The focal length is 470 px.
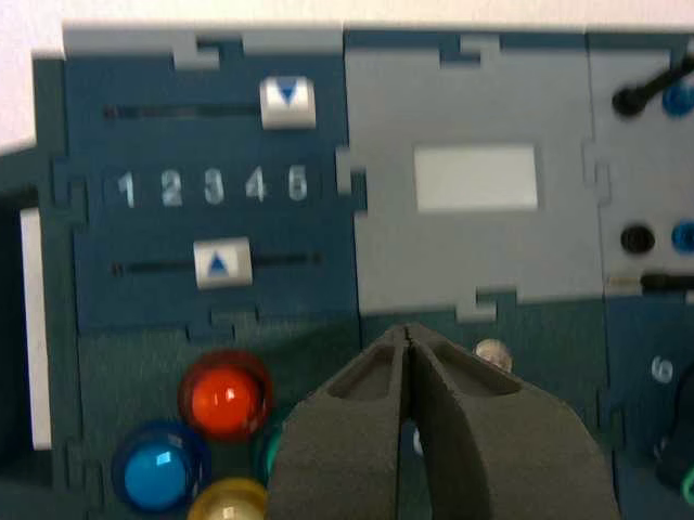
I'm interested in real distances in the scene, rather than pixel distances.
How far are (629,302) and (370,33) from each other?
0.486 feet

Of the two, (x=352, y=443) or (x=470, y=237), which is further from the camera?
(x=470, y=237)

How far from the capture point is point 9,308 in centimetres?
18.4

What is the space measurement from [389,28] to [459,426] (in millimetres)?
153

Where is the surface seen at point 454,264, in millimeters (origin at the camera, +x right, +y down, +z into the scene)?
(42, 2, 178)

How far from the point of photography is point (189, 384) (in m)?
0.166

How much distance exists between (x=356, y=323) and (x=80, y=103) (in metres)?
0.125

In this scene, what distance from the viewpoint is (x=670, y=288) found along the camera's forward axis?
0.155 metres

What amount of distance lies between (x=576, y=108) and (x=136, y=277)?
180 mm

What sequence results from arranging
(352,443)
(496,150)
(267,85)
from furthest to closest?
(496,150) → (267,85) → (352,443)

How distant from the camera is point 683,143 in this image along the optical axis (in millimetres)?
185

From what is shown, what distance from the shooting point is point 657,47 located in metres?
0.185

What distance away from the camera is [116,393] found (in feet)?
0.555

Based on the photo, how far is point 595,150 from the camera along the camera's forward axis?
0.183 m

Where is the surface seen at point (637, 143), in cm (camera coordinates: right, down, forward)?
(11.8, -4.8, 18.4)

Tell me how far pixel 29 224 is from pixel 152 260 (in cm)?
7.4

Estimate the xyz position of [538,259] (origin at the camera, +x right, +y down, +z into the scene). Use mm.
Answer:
(75, 0, 181)

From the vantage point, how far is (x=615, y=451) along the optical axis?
181mm

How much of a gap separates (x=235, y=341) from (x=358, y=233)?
60 mm

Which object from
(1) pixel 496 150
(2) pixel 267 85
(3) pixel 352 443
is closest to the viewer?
(3) pixel 352 443

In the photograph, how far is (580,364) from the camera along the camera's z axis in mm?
181

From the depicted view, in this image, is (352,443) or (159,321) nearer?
(352,443)
